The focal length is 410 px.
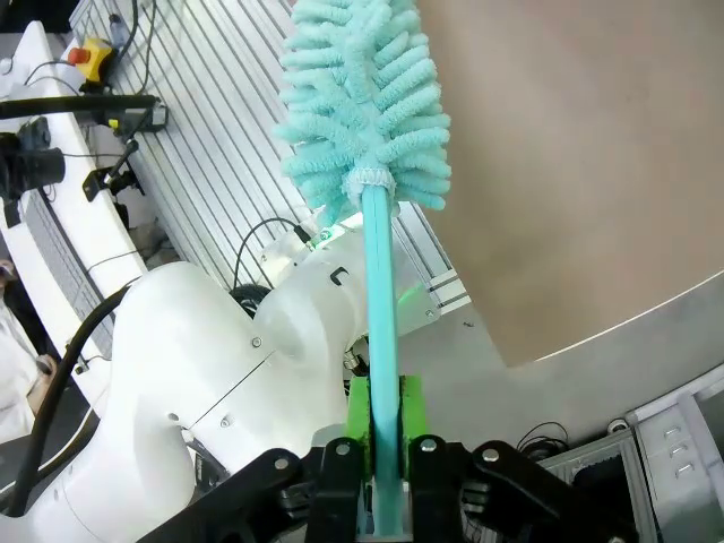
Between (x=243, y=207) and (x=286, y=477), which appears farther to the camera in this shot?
(x=243, y=207)

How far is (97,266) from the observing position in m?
0.79

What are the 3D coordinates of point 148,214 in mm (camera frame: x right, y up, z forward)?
(-446, 151, 835)

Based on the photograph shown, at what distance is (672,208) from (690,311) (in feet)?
4.55

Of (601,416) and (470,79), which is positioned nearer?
(470,79)

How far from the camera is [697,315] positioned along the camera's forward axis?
1.23 metres

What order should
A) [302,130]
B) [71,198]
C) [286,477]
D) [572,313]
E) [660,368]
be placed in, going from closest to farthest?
[286,477] < [302,130] < [572,313] < [71,198] < [660,368]

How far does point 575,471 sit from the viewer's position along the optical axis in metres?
1.53

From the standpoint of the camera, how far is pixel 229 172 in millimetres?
713

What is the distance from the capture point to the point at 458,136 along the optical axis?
414mm

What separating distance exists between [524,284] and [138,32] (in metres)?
0.87

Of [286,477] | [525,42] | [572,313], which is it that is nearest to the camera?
[286,477]

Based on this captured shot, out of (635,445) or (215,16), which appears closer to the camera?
(215,16)

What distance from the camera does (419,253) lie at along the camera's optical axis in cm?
61.5

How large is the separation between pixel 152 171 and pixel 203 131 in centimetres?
17.5

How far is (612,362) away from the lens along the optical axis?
1.46 m

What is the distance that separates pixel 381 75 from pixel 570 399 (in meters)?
1.84

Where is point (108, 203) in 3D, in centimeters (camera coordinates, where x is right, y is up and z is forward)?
(-49.3, 16.2, 73.3)

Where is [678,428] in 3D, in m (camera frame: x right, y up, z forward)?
(1.385, -0.613, 1.260)

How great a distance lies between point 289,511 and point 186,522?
1.10 inches

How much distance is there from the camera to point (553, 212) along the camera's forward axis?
397mm

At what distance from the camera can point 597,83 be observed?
1.072ft

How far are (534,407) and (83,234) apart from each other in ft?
5.95
